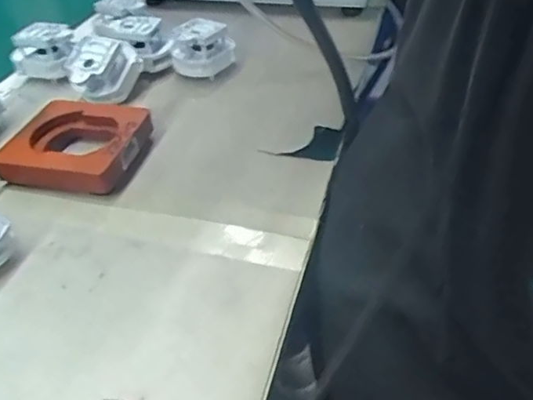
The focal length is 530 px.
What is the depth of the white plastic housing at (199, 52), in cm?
57.9
